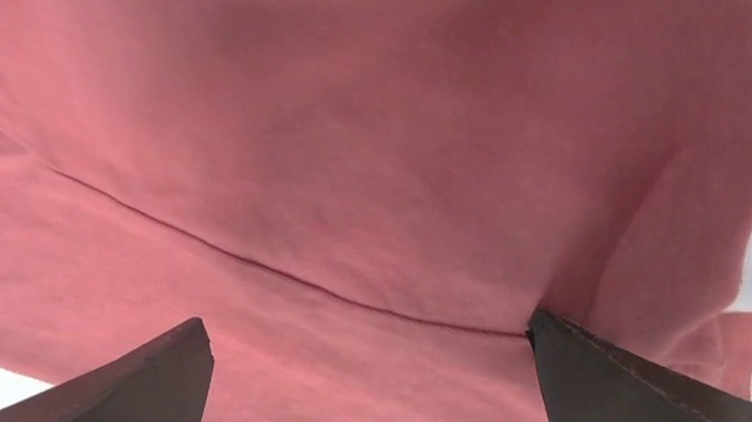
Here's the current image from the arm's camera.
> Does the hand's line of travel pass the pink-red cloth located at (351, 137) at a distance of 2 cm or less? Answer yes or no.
No.
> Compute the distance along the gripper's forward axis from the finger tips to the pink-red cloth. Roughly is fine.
To be level with the pink-red cloth, the gripper must still advance 3 cm.
